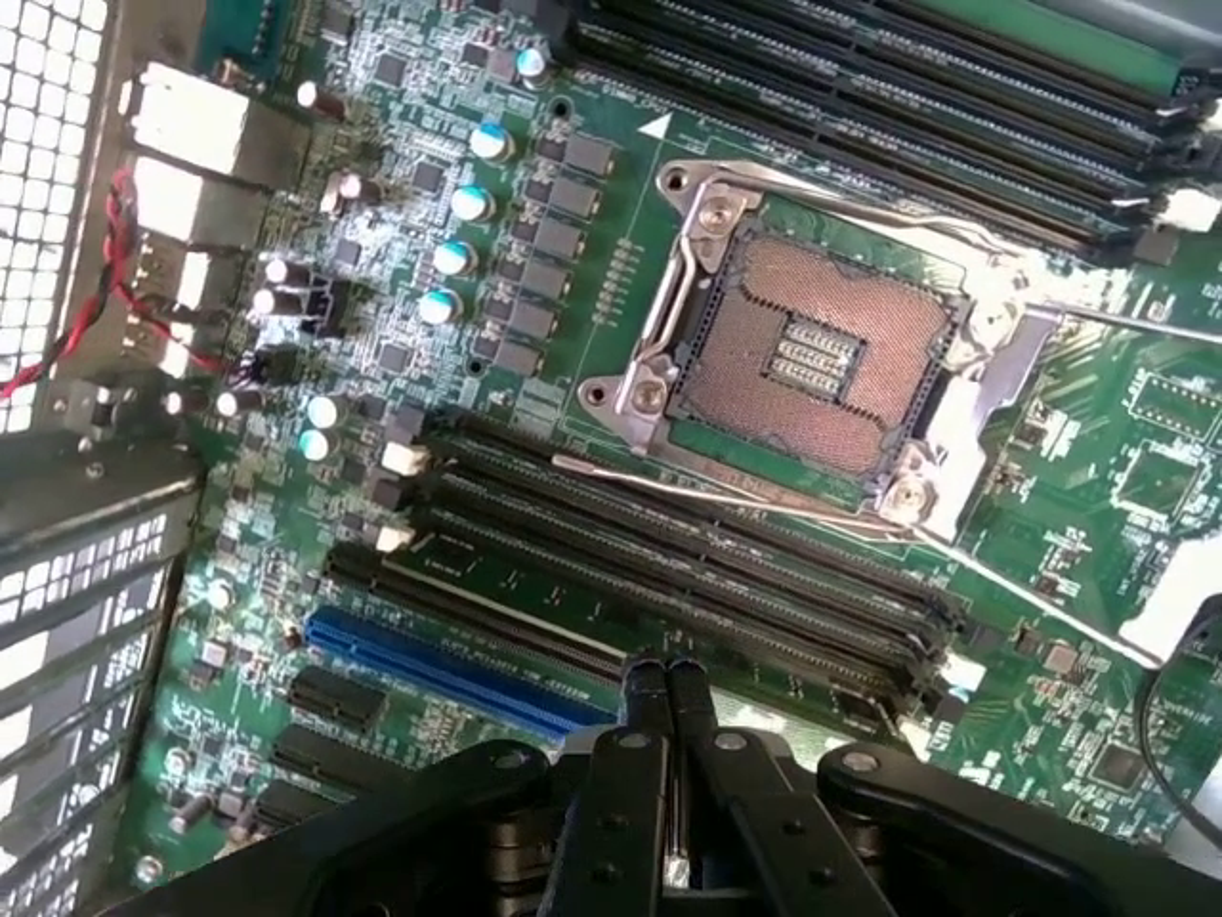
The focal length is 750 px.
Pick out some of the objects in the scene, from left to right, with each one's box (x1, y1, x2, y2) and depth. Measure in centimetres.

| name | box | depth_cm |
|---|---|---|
| red wire | [0, 168, 223, 401] | 17.1 |
| green motherboard | [113, 0, 1222, 886] | 18.5 |
| black cable | [1134, 609, 1222, 852] | 19.3 |

